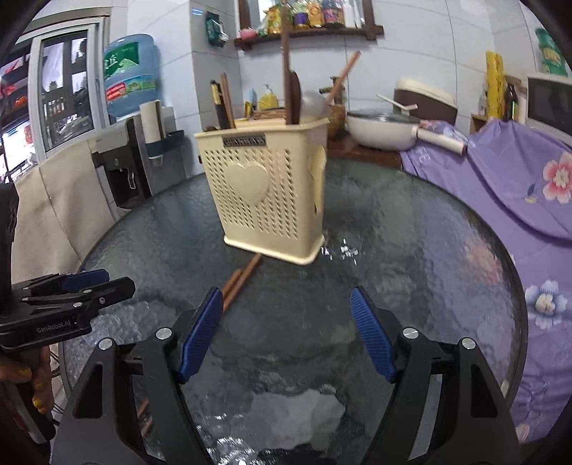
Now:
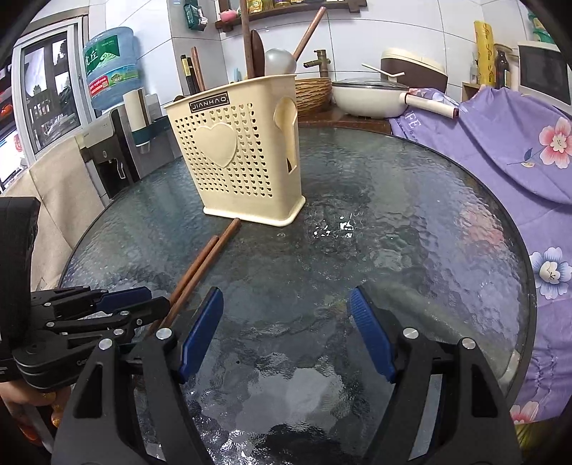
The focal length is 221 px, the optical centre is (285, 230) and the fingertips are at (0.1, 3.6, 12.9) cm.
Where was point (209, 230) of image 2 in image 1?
[229, 260]
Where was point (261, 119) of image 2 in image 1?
[296, 166]
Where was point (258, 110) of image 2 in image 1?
[294, 157]
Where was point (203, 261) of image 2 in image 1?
[227, 294]
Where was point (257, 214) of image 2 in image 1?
[280, 251]
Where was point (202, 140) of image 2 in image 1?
[233, 176]
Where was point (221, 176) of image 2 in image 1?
[248, 212]
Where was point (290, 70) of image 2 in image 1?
[323, 115]
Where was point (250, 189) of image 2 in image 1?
[277, 228]
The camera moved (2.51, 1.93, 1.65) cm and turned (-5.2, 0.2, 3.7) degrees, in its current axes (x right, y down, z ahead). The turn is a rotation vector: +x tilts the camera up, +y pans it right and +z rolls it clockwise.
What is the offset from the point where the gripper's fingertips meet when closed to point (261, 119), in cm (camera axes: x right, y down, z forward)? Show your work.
Match in image 1: (296, 166)
Lens distortion: too large to triangulate
Depth ~ 16.7 cm
Right of the camera ~ -2.1 cm
Down from the camera ~ -9.3 cm
Offset = (right, down, depth) - fingertips = (-2.1, -9.3, 16.7) - (0.1, 3.6, 12.9) = (-2.2, -12.9, 3.8) cm
Between the fingers? no
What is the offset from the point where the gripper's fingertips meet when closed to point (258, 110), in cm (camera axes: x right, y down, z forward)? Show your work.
Match in image 1: (294, 157)
Lens distortion: too large to triangulate
Depth ~ 16.2 cm
Right of the camera ~ -2.3 cm
Down from the camera ~ -9.9 cm
Offset = (right, down, depth) - fingertips = (-2.3, -9.9, 16.2) - (0.1, 3.6, 12.9) = (-2.4, -13.5, 3.3) cm
Between the fingers? no
